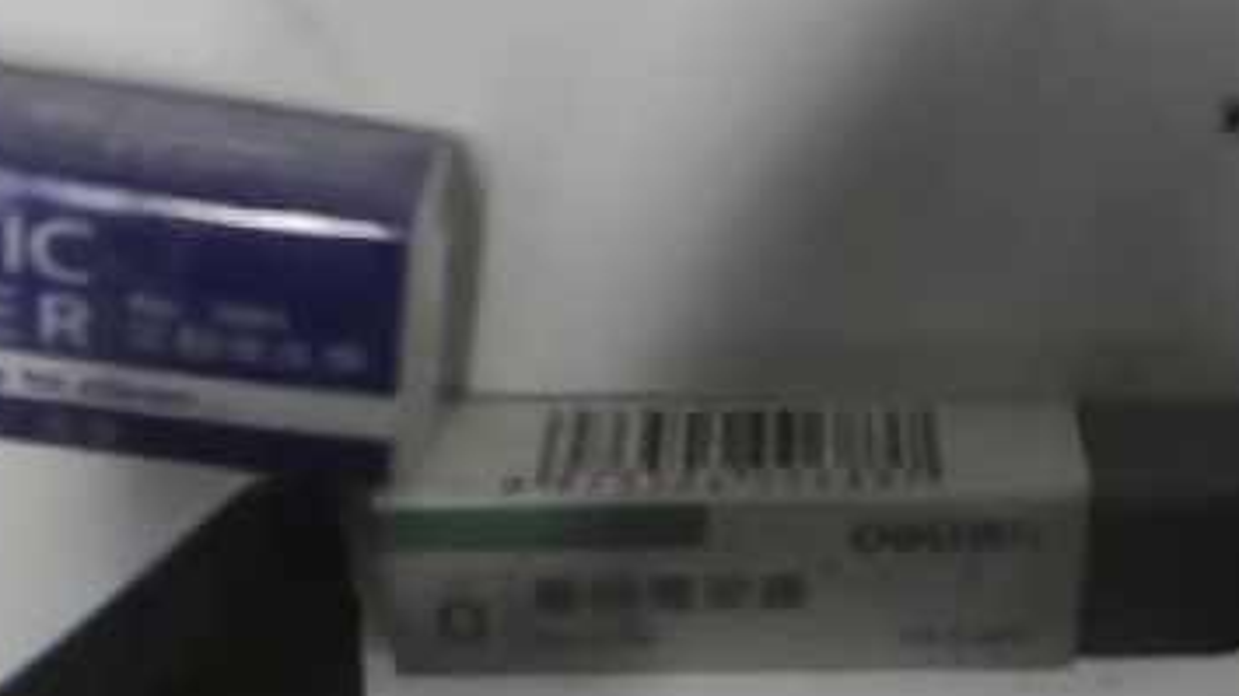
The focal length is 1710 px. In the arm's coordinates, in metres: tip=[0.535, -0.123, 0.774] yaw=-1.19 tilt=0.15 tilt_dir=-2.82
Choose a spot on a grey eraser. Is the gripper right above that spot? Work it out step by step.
Grey eraser: at (845, 529)
Going straight down, the gripper lands at: (833, 596)
Error right in the picture ≈ 0.001 m
Error up in the picture ≈ 0.010 m
Picture right, in the arm's axes = (cos(yaw), sin(yaw)) = (cos(-1.19), sin(-1.19)) = (0.372, -0.928)
Picture up, in the arm's axes = (-sin(yaw), cos(yaw)) = (0.928, 0.372)
Move = error right * picture right + error up * picture up = 0.001 * (0.372, -0.928) + 0.010 * (0.928, 0.372) = (0.010, 0.003) m
Target = tip + move = (0.535, -0.123) + (0.010, 0.003) = (0.545, -0.120) m
Distance to move = sqrt(0.010^2 + 0.003^2) = 0.010 m
Lined up (within 0.02 m)? 0.010 < 0.02, so yes
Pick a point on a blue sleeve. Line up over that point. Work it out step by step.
Blue sleeve: at (78, 285)
Going straight down, the gripper lands at: (833, 596)
Error right in the picture ≈ -0.044 m
Error up in the picture ≈ 0.030 m
Picture right, in the arm's axes = (cos(yaw), sin(yaw)) = (cos(-1.19), sin(-1.19)) = (0.372, -0.928)
Picture up, in the arm's axes = (-sin(yaw), cos(yaw)) = (0.928, 0.372)
Move = error right * picture right + error up * picture up = -0.044 * (0.372, -0.928) + 0.030 * (0.928, 0.372) = (0.011, 0.052) m
Target = tip + move = (0.535, -0.123) + (0.011, 0.052) = (0.546, -0.071) m
Distance to move = sqrt(0.011^2 + 0.052^2) = 0.053 m
Lined up before the move (within 0.02 m)? 0.053 >= 0.02, so no
